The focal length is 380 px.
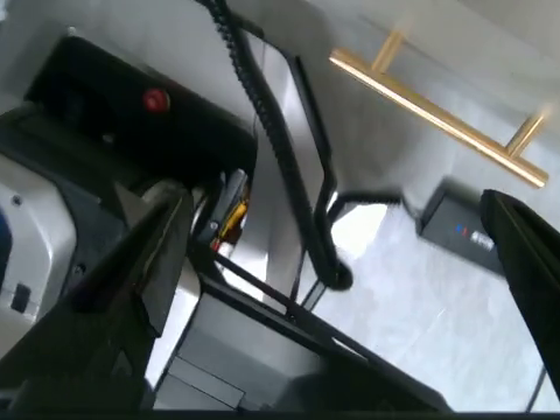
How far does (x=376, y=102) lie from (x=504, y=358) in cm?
64.6

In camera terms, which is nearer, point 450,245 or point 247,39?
point 247,39

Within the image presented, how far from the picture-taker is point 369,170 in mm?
744

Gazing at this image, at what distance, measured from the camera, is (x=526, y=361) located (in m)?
0.805

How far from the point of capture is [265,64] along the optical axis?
46.7 cm

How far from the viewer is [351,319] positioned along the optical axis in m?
0.904

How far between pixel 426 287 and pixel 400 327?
128mm

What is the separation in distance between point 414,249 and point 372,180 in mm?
175

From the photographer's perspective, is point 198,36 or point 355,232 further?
point 355,232

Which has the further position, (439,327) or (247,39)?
(439,327)

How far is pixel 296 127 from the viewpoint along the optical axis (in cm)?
48.6

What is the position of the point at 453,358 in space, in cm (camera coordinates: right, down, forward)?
(40.9, 35.2, 86.0)

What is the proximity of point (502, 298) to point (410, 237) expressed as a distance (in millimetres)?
240

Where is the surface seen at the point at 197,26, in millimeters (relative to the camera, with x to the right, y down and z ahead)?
(-103, -232, 485)

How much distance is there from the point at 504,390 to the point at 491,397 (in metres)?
0.038

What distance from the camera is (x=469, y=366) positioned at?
856 millimetres

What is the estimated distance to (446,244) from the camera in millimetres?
742

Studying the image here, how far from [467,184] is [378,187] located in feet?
0.552

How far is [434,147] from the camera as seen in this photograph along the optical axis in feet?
2.253

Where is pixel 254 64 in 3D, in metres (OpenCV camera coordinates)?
(-0.030, -0.176, 0.462)

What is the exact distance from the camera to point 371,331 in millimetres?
903
